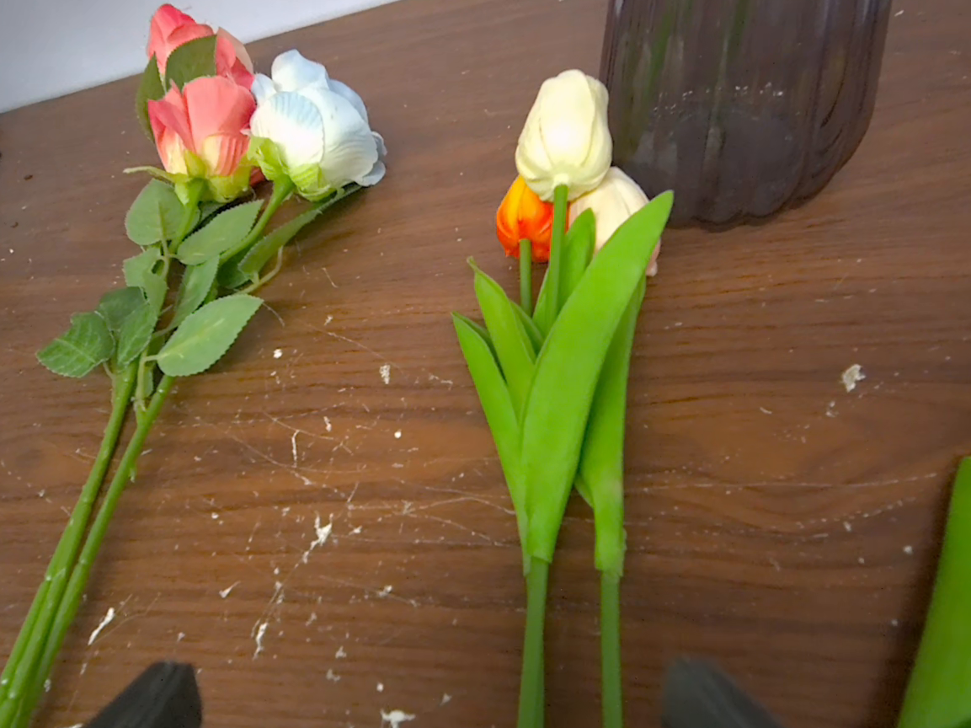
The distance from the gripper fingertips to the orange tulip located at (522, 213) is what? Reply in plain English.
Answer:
Measured at the fingertips, my distance to the orange tulip located at (522, 213) is 19.2 centimeters.
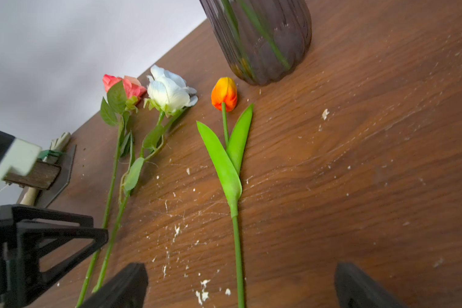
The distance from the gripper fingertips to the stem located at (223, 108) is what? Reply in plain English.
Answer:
Measured at the fingertips, my distance to the stem located at (223, 108) is 19.7 centimeters.
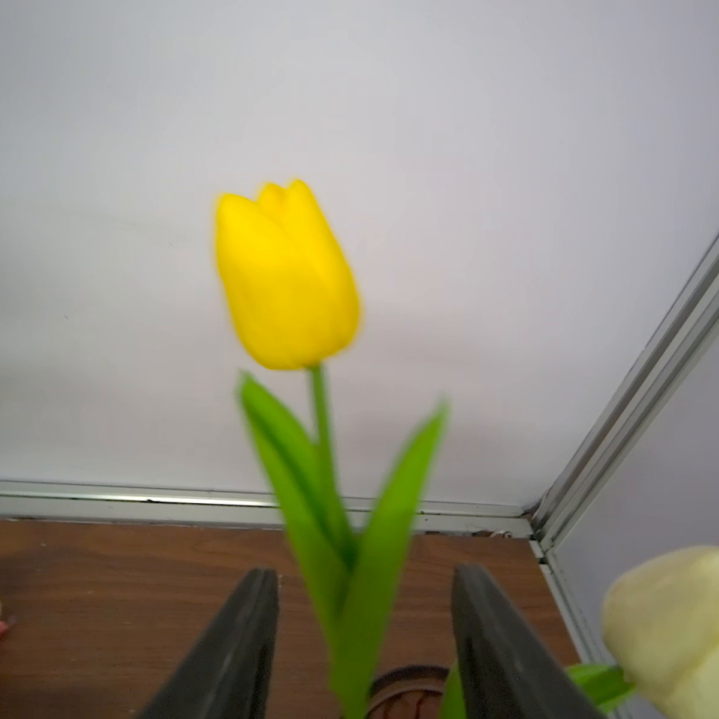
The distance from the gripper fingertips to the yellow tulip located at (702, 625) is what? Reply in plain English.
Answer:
Measured at the fingertips, my distance to the yellow tulip located at (702, 625) is 8.9 centimeters.
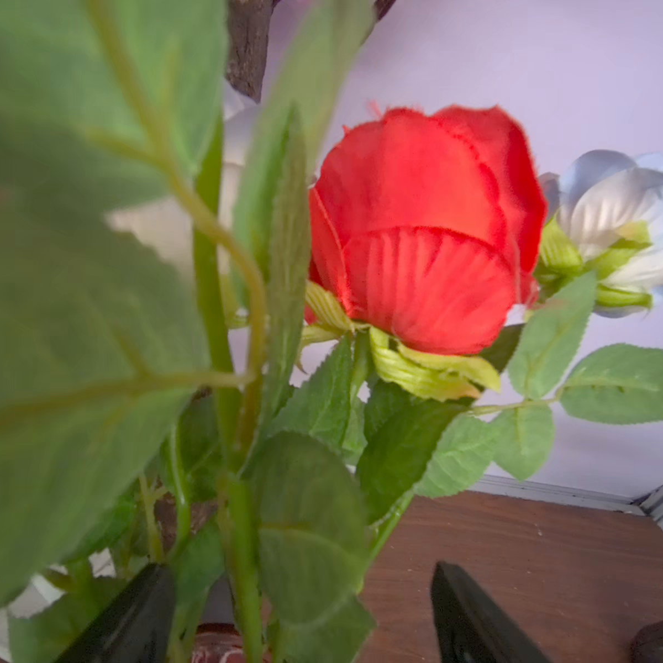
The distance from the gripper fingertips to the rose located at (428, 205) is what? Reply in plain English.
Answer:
Measured at the fingertips, my distance to the rose located at (428, 205) is 9.3 centimeters.
